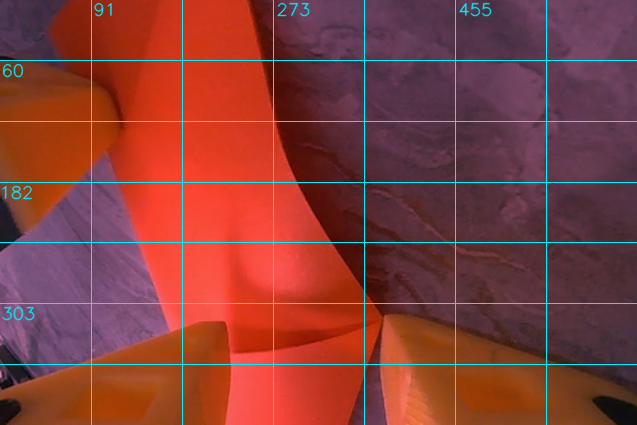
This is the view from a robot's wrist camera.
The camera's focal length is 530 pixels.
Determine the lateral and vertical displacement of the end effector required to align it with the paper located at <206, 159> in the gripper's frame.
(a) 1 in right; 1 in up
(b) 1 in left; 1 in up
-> b
